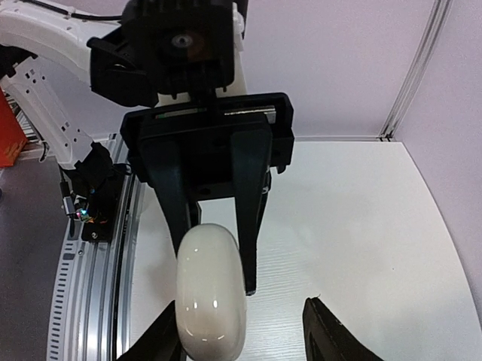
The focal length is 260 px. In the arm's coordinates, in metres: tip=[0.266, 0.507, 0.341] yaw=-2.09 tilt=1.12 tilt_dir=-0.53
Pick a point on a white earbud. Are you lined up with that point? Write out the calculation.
White earbud: at (212, 295)
Spot straight below the gripper: (245, 312)
Offset right in the image ≈ -0.011 m
Offset up in the image ≈ 0.002 m
Image right, in the arm's axes = (cos(yaw), sin(yaw)) = (cos(-2.09), sin(-2.09)) = (-0.496, -0.868)
Image up, in the arm's axes = (-sin(yaw), cos(yaw)) = (0.868, -0.496)
Move = offset right × image right + offset up × image up = -0.011 × (-0.496, -0.868) + 0.002 × (0.868, -0.496) = (0.007, 0.009) m
Goal = tip + move = (0.266, 0.507) + (0.007, 0.009) = (0.273, 0.516) m
Distance to move = √(0.007² + 0.009²) = 0.011 m
Lined up (within 0.02 m)? 0.011 < 0.02, so yes
